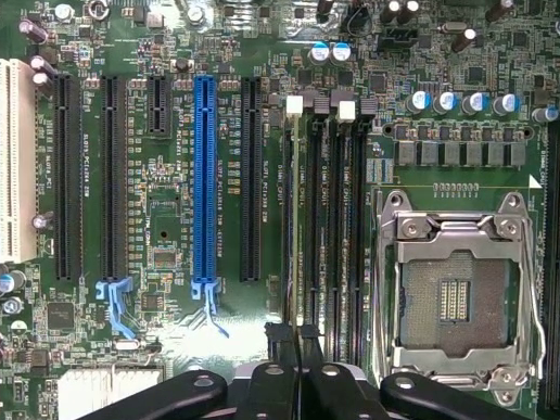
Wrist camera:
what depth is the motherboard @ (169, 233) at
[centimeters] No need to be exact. Close to 19 centimeters.
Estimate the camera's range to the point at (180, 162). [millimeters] Looks like 193 millimeters.
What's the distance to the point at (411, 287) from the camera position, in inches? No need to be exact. 8 inches, roughly.
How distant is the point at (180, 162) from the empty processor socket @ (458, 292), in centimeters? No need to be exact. They're about 14 centimeters apart.
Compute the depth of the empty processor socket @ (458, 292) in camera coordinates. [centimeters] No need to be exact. 20 centimeters.
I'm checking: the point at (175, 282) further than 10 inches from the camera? No.
